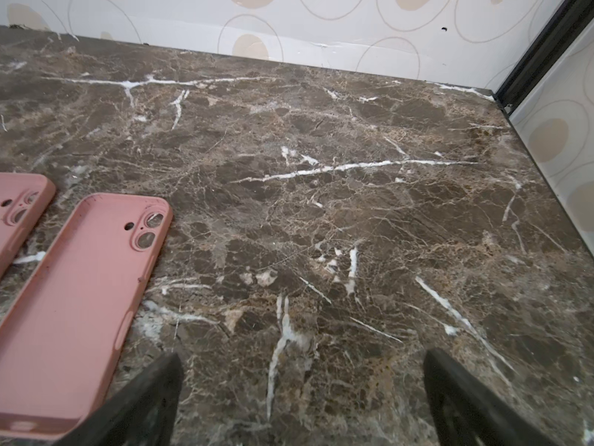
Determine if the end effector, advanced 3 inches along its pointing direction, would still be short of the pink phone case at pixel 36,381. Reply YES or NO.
NO
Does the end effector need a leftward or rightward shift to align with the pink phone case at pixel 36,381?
left
